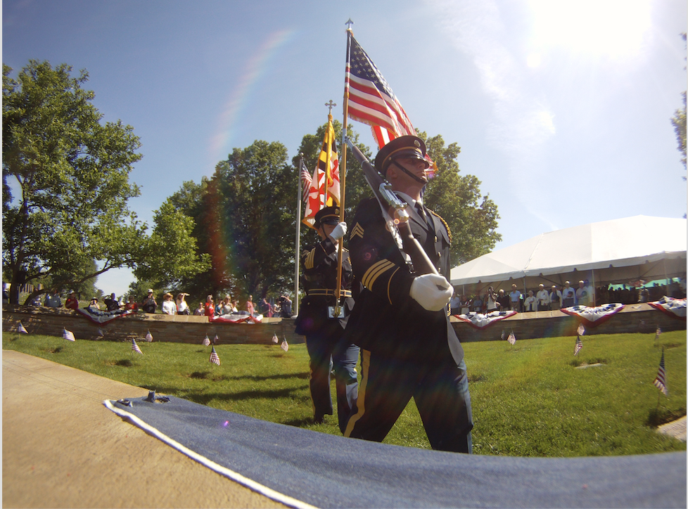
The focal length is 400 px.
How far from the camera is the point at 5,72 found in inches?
555

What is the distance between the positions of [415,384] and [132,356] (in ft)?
26.3

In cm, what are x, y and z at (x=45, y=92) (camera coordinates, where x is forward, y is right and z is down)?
(1628, -1216, -660)

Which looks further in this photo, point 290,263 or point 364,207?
point 290,263

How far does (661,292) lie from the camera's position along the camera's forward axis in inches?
218

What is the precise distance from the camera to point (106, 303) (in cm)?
1368

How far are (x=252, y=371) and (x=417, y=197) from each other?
5790 mm

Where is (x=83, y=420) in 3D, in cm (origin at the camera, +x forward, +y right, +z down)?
(200, -130, 83)

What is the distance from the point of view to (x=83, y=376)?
3.65m

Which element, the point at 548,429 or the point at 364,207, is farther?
the point at 548,429

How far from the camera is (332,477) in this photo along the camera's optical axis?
1.30 m

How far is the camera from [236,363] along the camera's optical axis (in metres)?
8.31

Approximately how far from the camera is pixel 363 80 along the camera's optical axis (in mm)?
4160

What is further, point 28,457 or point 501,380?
point 501,380

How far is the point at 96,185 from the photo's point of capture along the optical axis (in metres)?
17.2

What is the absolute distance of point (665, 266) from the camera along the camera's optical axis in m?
5.19

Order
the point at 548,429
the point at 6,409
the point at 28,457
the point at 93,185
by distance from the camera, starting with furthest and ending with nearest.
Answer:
the point at 93,185 > the point at 548,429 > the point at 6,409 > the point at 28,457

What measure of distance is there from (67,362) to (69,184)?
12211 millimetres

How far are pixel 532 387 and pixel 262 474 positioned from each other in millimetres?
4396

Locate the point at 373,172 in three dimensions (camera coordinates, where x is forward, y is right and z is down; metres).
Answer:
(2.53, 0.18, -0.52)

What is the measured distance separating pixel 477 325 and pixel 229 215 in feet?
70.2

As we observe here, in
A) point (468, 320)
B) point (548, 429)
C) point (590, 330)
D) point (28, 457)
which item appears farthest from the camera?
point (468, 320)

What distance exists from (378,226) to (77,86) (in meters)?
21.3
